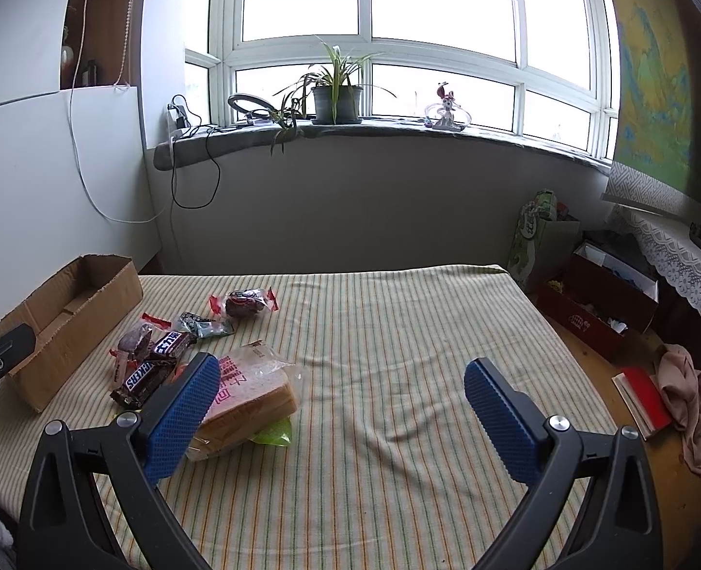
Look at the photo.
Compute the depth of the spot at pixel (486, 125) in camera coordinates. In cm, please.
Roughly 133.0 cm.
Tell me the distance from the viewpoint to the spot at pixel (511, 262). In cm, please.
The spot at pixel (511, 262) sits about 85.8 cm away.
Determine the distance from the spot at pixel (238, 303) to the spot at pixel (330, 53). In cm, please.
~73.6 cm
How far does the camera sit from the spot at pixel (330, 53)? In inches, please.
Approximately 25.5 in.
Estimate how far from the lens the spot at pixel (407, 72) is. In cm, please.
The depth is 118.7 cm.
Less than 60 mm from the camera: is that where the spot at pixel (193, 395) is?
nope
